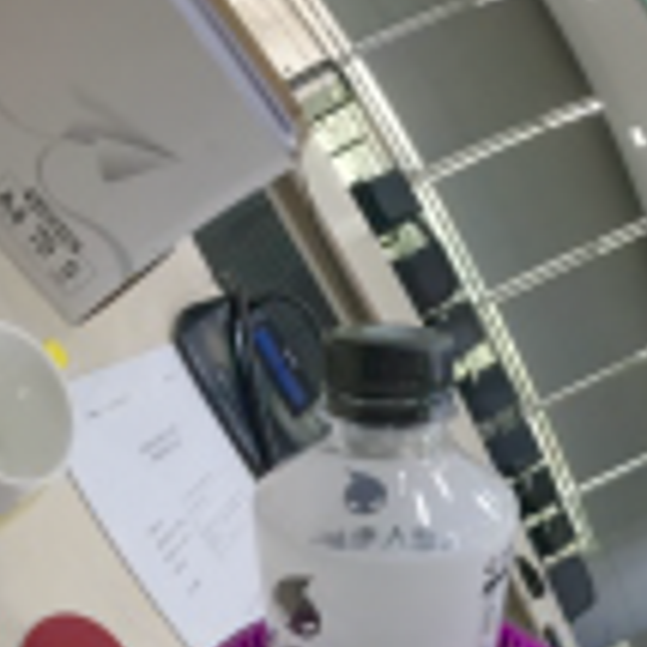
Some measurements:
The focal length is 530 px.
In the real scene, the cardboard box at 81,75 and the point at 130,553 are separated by 0.32 meters, point to point.
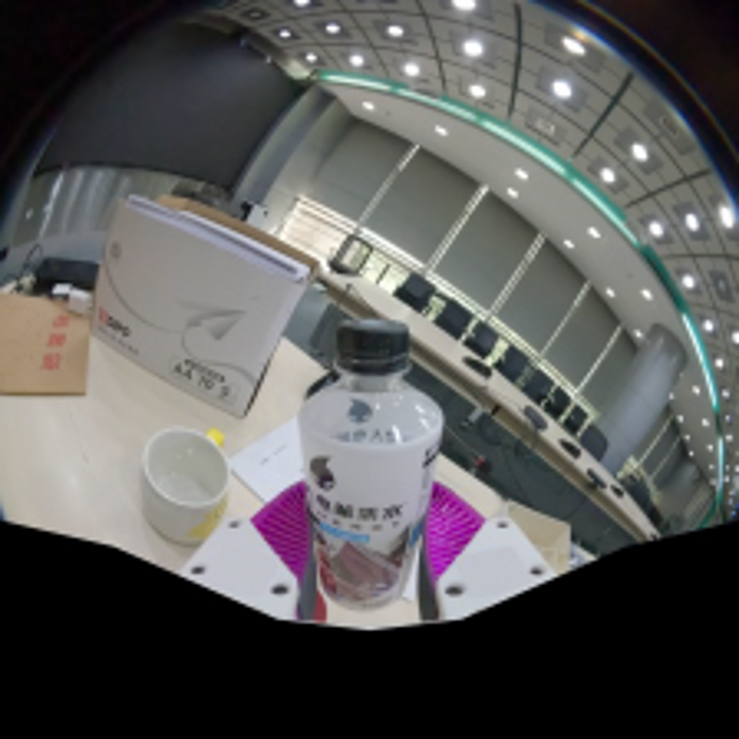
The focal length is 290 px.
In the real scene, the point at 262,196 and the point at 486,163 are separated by 3.37 meters, point to point.
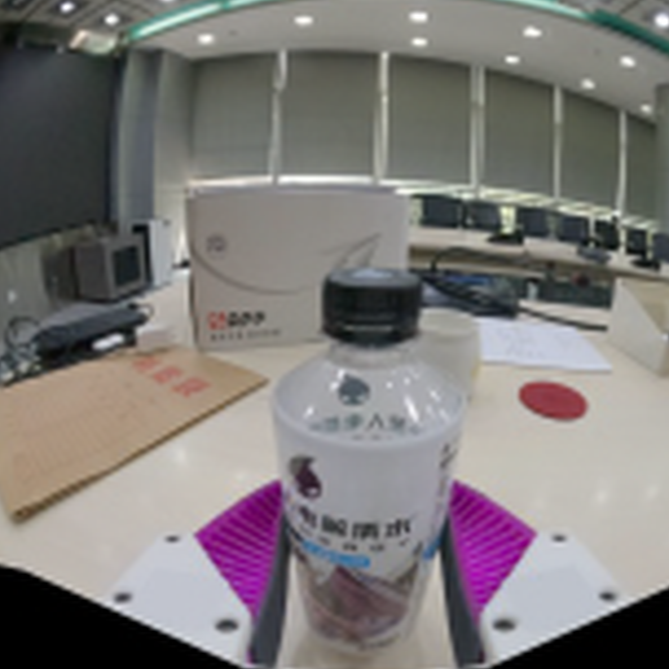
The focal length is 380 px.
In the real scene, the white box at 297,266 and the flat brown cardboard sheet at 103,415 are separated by 0.31 meters, point to point.
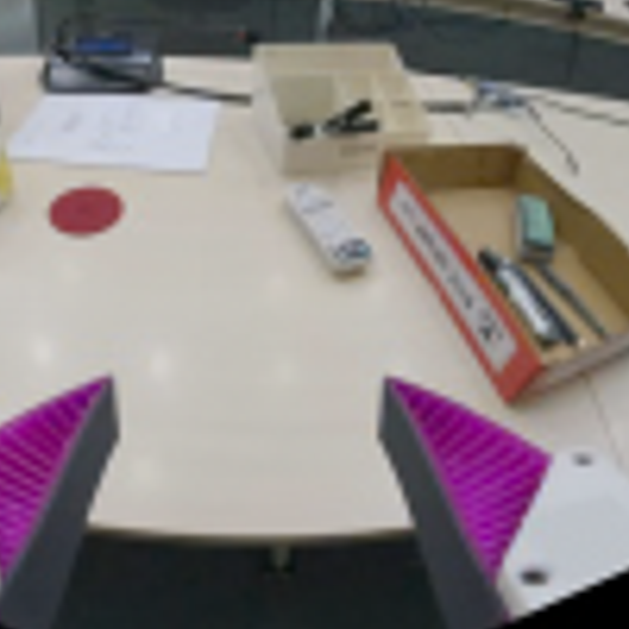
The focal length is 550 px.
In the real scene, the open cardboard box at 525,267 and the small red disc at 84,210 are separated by 0.53 meters, point to point.
